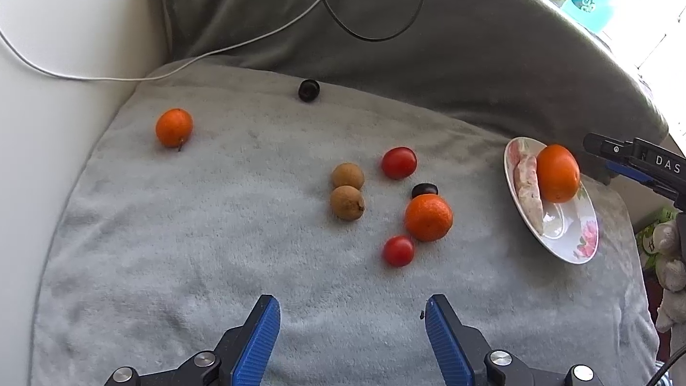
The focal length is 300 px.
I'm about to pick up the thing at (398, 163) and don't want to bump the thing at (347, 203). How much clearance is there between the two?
4.5 cm

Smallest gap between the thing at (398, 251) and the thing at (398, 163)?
6.6 cm

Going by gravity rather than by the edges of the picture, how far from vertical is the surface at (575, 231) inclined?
59 degrees

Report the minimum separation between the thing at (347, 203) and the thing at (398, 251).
3.1 cm

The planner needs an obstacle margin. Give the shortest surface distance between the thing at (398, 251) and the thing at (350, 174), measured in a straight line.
5.4 cm

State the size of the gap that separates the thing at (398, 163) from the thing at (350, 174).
2.6 cm

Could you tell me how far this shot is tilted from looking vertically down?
35 degrees

